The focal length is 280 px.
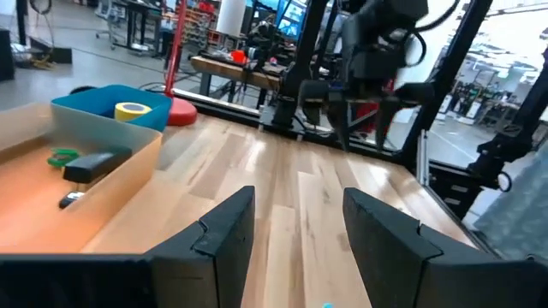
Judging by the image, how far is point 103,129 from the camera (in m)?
0.424

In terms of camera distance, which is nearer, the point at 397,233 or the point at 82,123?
the point at 397,233

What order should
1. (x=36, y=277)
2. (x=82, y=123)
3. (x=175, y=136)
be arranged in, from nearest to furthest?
(x=36, y=277)
(x=82, y=123)
(x=175, y=136)

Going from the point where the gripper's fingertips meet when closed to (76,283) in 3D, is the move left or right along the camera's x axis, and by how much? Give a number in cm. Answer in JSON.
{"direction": "left", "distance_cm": 3.6}

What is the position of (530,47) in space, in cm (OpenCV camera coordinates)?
(358.7, -153.4, 387.0)

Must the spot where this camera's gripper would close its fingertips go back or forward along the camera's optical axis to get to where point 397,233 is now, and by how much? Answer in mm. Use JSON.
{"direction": "back", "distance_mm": 40}

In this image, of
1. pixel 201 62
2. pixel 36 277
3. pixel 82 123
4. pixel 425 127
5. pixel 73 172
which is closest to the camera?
pixel 36 277

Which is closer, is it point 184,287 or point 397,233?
point 184,287

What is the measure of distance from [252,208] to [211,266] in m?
0.039

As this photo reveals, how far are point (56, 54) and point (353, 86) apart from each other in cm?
444.0

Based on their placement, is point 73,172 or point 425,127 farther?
point 425,127

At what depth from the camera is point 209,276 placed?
0.184 ft

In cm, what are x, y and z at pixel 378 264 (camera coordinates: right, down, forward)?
(2.9, 3.1, 8.0)

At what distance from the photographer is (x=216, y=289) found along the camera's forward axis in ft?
0.198

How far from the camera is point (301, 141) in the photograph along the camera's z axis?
0.761 meters

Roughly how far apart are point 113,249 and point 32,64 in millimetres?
4346

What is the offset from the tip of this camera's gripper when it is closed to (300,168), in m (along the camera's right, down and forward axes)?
(0.044, 0.008, 0.492)

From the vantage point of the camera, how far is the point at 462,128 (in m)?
4.361

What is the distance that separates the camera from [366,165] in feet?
2.342

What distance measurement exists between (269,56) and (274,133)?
4.465 feet

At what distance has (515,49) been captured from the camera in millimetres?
3992

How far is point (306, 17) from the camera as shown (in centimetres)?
65.3

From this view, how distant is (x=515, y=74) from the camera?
4.039 m

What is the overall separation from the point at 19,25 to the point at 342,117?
14.836ft

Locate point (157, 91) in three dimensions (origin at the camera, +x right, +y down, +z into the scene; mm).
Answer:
(-318, -177, 747)

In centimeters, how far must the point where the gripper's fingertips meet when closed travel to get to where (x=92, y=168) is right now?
31.2

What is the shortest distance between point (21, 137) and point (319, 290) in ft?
1.502
